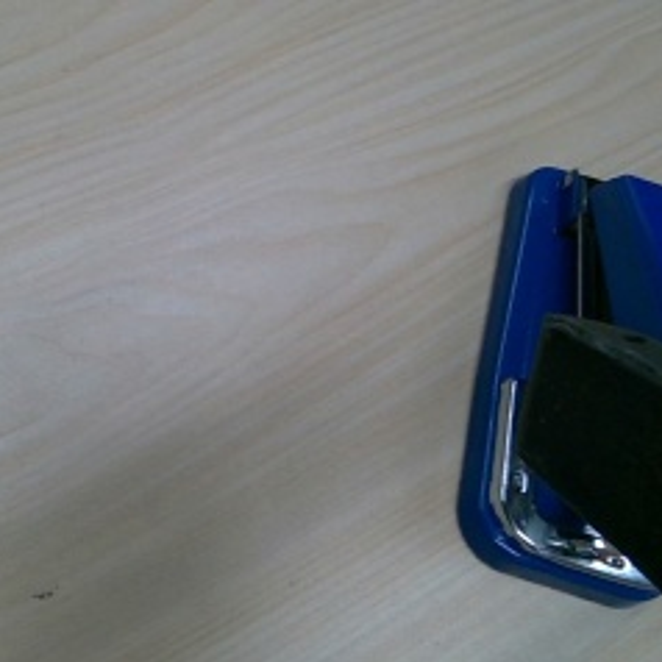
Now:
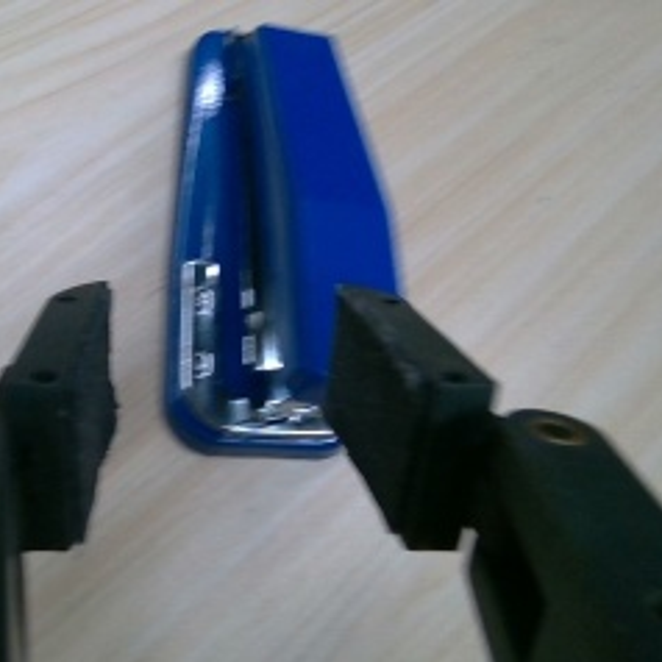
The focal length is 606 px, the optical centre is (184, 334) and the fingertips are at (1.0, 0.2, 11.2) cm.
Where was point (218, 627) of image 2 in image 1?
out of view
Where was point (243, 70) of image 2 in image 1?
[585, 209]
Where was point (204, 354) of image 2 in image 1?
[521, 473]
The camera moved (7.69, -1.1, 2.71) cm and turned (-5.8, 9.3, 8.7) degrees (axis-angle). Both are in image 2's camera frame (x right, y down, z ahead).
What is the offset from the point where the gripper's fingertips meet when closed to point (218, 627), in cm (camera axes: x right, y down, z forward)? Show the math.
Match in image 1: out of view, so can't triangulate
Estimated depth ≈ 15.5 cm
Right of the camera = (x - centre x) · depth / focal length = (218 - 184) · 15.5 / 606 = 0.9 cm
Down from the camera = (y - centre y) · depth / focal length = (627 - 334) · 15.5 / 606 = 7.5 cm
From the fingertips = (right, down, depth) - fingertips = (0.9, 7.5, 15.5) - (1.0, 0.2, 11.2) = (-0.1, 7.3, 4.3) cm
Would the fingertips close on that exact spot? no
